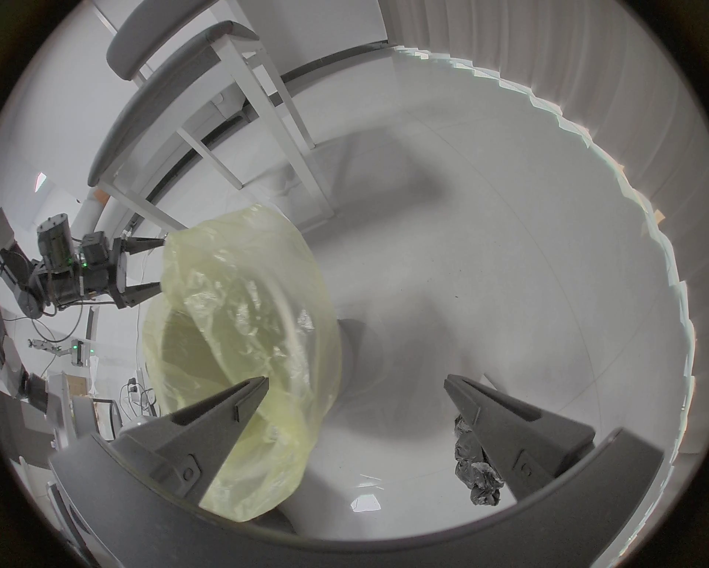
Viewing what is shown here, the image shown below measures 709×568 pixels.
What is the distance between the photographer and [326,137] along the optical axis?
24.13 inches

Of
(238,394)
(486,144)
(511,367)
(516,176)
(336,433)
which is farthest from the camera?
(486,144)

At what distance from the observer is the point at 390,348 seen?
1.110ft

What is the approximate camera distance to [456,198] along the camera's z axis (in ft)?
1.288

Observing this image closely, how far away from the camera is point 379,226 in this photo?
1.392ft

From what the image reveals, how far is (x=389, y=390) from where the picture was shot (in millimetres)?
315

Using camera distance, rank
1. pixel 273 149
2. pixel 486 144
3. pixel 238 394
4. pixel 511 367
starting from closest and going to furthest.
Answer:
pixel 238 394, pixel 511 367, pixel 486 144, pixel 273 149

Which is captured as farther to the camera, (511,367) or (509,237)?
(509,237)

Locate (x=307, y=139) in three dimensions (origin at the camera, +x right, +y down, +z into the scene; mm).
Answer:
(-166, -512, 574)

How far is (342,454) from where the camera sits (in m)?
0.294

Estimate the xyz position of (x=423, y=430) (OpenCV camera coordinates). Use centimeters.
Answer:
(12.3, 25.7, 27.6)

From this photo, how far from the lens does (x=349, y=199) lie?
475mm

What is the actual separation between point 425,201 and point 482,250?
0.557 feet

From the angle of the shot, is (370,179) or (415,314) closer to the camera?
(415,314)

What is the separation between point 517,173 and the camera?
1.204 feet

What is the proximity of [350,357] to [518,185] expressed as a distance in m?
0.575

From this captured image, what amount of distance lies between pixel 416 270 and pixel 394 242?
78 millimetres

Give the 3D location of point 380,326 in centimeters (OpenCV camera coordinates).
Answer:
(5.0, 8.0, 35.7)

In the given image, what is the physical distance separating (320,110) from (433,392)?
1.160m

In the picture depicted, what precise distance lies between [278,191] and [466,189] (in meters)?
0.558

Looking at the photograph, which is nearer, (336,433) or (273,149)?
(336,433)

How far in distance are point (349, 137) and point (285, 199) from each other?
322 millimetres

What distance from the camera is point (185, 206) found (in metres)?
0.821
